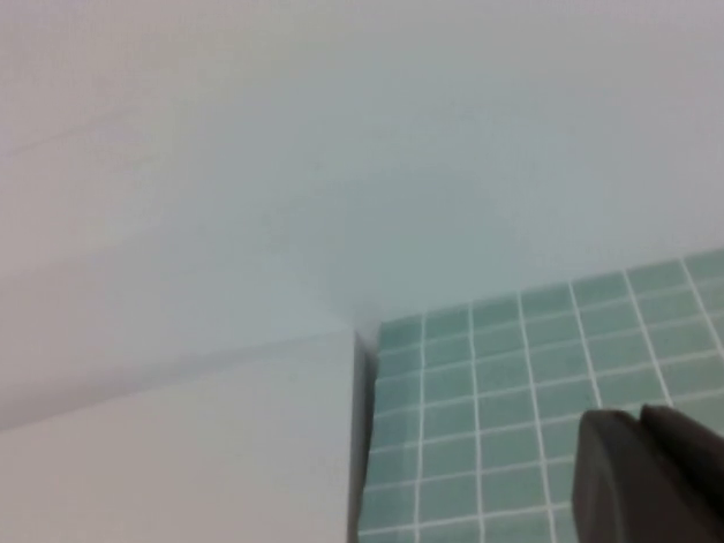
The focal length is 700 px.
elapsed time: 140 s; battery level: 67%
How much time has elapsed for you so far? 140 seconds have elapsed.
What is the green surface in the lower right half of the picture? Tiles with pale grout lines
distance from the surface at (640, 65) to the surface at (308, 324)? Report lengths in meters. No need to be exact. I get 0.37 m.
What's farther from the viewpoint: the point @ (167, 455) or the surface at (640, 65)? The point @ (167, 455), I'd say.
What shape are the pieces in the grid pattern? Roughly square
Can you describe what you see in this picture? I see a plain white surface above an area of green square tiles with pale lines, a white block-like shape at the lower left, and part of something dark at the lower right edge.
